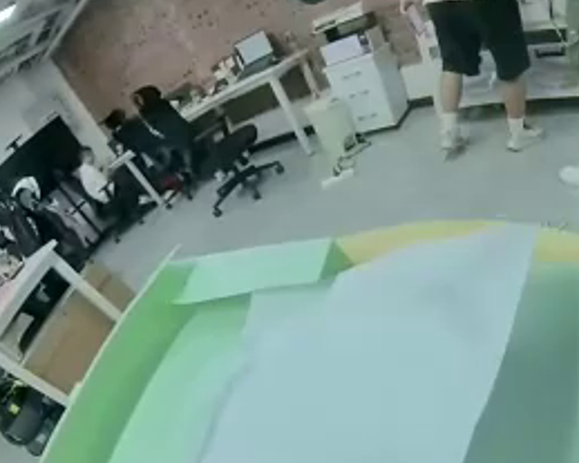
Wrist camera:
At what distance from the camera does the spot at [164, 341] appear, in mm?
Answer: 334 mm
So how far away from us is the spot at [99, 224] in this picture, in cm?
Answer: 472.2 cm
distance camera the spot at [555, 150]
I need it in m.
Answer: 1.500 m
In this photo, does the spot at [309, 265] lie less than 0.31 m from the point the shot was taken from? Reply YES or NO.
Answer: YES
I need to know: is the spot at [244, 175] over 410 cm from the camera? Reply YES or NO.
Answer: NO
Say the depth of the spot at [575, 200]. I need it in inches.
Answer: 45.9 in
